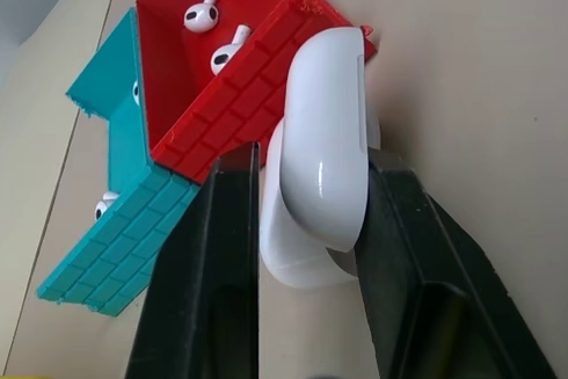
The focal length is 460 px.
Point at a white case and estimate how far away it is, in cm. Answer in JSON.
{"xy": [318, 152], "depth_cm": 7.7}
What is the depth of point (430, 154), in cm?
10.1
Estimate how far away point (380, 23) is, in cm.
14.3
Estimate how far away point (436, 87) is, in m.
0.114
